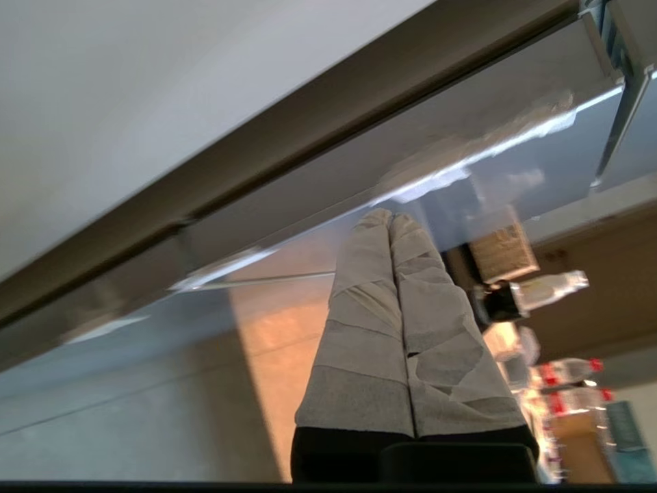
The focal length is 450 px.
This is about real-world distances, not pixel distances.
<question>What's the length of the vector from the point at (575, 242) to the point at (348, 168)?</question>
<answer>233.4 centimetres</answer>
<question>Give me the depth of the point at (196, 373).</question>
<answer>Looks like 135.4 centimetres.</answer>
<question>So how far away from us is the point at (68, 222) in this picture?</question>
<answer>It's roughly 40.8 centimetres from the lens.</answer>
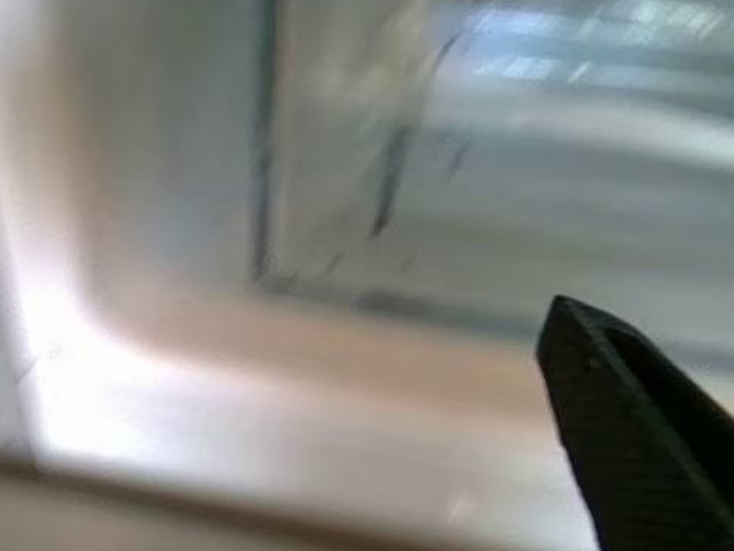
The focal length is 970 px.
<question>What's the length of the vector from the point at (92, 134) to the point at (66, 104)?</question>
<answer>0.8 centimetres</answer>
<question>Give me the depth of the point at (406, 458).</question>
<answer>Looks like 20.8 centimetres.</answer>
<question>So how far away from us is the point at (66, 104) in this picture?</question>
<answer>It's roughly 16.0 centimetres from the lens.</answer>
